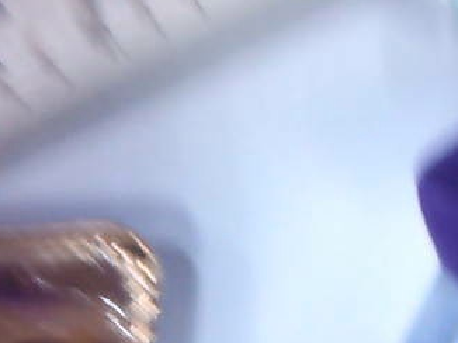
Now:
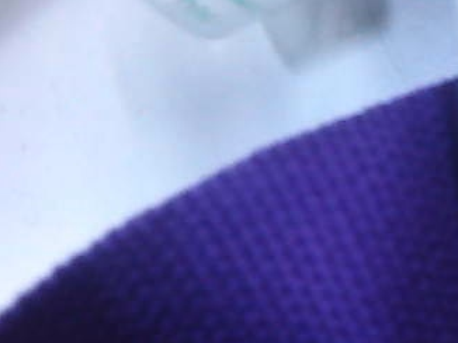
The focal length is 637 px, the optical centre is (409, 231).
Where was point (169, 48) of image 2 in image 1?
[418, 33]
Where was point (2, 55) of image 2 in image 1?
[314, 26]
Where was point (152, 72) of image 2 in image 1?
[405, 44]
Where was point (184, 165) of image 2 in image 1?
[415, 94]
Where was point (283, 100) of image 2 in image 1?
out of view
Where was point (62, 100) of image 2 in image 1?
[347, 54]
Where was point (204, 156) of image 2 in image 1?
[428, 90]
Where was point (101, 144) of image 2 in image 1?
[367, 79]
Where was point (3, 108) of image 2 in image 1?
[309, 55]
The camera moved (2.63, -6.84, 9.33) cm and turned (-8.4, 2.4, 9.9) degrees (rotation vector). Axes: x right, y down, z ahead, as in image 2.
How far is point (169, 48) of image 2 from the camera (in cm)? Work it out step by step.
In image 1: (418, 33)
Lens distortion: small
Corrected for the turn = (418, 33) rotated by (8.4, -2.4, -9.9) degrees = (346, -71)
Parallax in x = 346 - 169 = 177 px
Pixels from centre = 346 - 409 = -63 px
Depth = (focal length * move right - pixels from centre * move ahead) / parallax = (637 * 2.63 - (-63) * 9.33) / 177 = (1675.31 - (-587.79)) / 177 = 2263.1 / 177 = 12.8 cm
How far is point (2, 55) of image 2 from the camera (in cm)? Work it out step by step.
In image 1: (314, 26)
Lens distortion: small
Corrected for the turn = (314, 26) rotated by (8.4, -2.4, -9.9) degrees = (235, -61)
Parallax in x = 235 - 2 = 233 px
Pixels from centre = 235 - 409 = -174 px
Depth = (focal length * move right - pixels from centre * move ahead) / parallax = (637 * 2.63 - (-174) * 9.33) / 233 = (1675.31 - (-1623.42)) / 233 = 3298.73 / 233 = 14.2 cm
